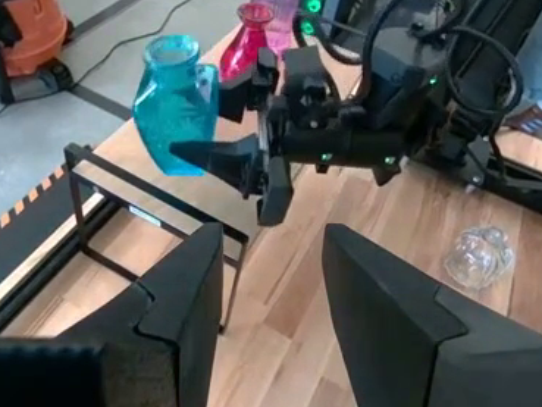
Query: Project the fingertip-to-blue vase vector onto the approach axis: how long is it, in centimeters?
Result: 28.9 centimetres.
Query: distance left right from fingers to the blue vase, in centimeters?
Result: Left: 6.0 centimetres.
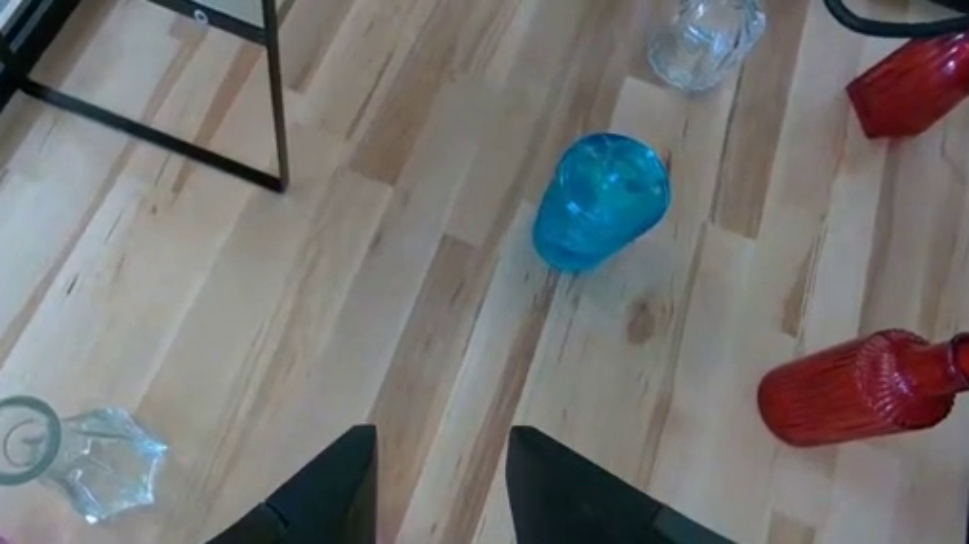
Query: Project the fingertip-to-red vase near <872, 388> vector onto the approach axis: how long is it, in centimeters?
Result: 21.8 centimetres.
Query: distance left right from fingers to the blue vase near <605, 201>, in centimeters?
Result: Right: 11.3 centimetres.
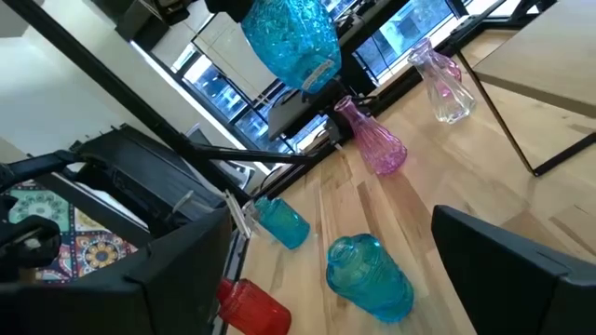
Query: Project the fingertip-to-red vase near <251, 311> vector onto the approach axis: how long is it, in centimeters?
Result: 21.4 centimetres.
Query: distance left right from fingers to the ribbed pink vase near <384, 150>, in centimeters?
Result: Right: 12.3 centimetres.
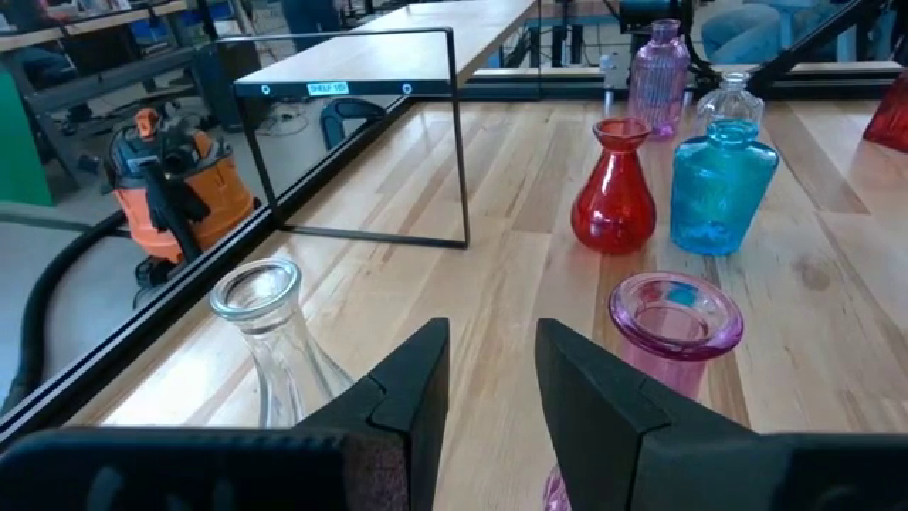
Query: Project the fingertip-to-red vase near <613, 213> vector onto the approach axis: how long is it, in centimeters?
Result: 26.0 centimetres.
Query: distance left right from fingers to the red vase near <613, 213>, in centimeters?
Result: Right: 11.4 centimetres.
